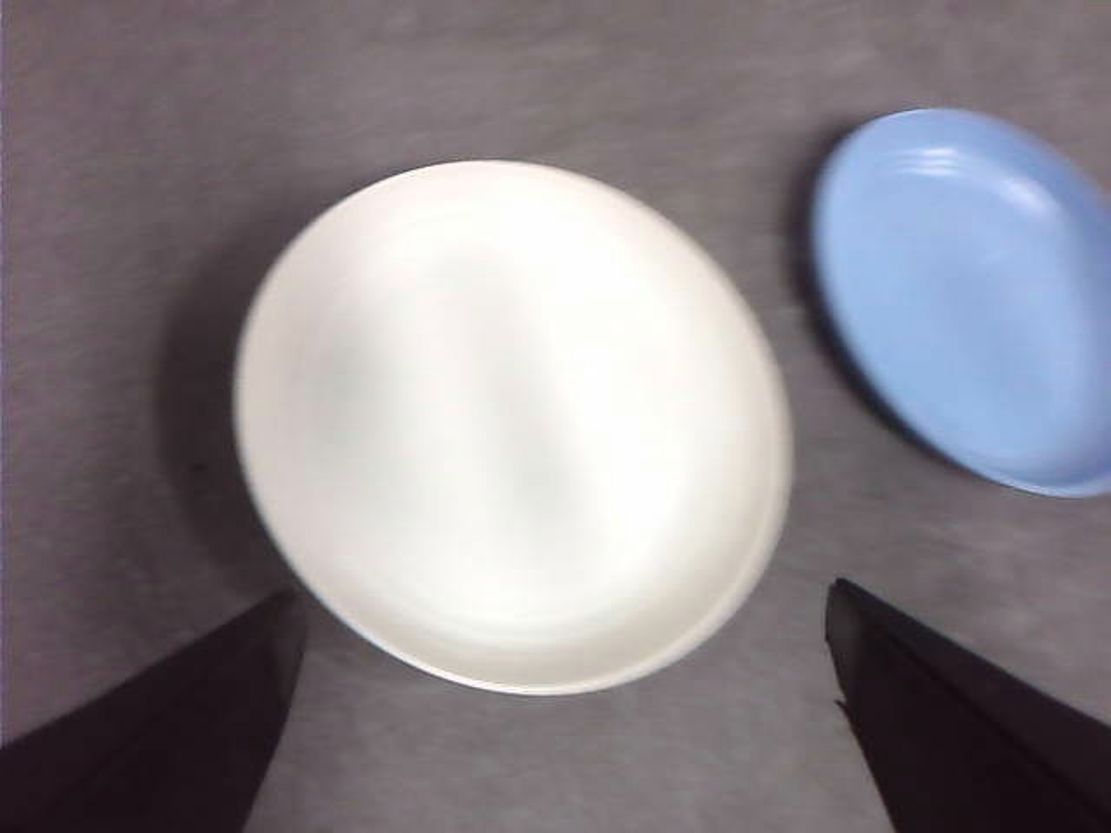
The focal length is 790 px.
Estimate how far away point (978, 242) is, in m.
0.414
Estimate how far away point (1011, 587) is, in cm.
35.4
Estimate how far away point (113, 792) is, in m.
0.079
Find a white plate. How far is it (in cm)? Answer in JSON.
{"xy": [512, 426], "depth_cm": 30.8}
